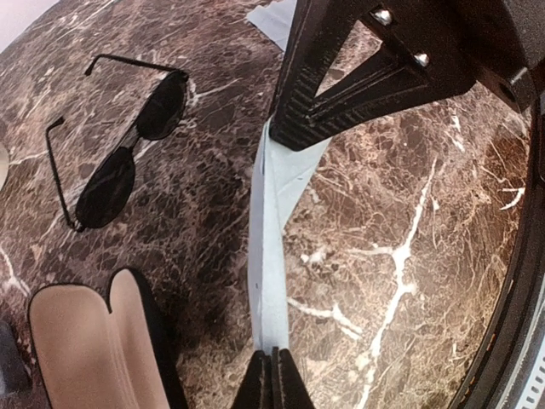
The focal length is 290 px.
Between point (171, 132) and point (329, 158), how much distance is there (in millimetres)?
133

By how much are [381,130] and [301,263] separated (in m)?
0.138

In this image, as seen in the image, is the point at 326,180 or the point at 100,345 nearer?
the point at 100,345

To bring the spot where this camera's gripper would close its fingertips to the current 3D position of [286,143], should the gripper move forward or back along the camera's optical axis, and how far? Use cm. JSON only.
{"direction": "forward", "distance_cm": 2.4}

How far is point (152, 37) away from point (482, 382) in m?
0.474

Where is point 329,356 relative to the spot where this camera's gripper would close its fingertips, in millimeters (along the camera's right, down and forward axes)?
(43, 52, 91)

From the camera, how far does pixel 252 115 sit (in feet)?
0.790

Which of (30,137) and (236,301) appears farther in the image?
(30,137)

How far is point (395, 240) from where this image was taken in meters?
0.210

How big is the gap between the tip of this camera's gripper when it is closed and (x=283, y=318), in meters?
0.016

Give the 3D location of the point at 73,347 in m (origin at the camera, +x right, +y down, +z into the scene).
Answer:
(-0.128, 0.095, 0.151)

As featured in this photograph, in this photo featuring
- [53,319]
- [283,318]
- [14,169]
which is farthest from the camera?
[14,169]

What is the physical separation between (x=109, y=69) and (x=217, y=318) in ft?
0.880

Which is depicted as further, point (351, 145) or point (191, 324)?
point (351, 145)

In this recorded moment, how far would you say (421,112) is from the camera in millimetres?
250

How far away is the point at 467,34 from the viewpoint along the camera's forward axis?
0.213 ft

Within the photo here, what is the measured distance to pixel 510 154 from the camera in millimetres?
242

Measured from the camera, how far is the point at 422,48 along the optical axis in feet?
0.238

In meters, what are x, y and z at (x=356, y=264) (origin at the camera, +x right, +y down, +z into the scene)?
(0.067, 0.043, 0.204)

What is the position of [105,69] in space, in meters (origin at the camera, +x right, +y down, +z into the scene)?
(-0.172, -0.146, 0.259)

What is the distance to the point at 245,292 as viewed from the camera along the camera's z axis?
0.196 meters

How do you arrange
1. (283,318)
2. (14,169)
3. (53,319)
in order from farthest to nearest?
(14,169), (53,319), (283,318)

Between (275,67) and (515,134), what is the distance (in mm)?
292

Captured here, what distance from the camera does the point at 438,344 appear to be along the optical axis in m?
0.184

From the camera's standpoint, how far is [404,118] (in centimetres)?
24.6

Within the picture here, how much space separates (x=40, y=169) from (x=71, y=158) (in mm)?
39

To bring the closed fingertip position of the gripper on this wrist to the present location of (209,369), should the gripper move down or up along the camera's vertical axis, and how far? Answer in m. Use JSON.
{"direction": "down", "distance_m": 0.059}
